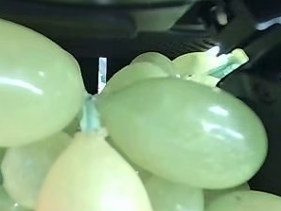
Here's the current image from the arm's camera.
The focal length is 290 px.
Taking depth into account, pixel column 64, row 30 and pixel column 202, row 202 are 0.051 m apart.
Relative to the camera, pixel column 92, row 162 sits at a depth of 0.059 m.
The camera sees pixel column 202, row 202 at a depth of 0.070 m.
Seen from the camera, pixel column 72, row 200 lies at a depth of 0.054 m.
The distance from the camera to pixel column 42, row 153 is 0.064 m.
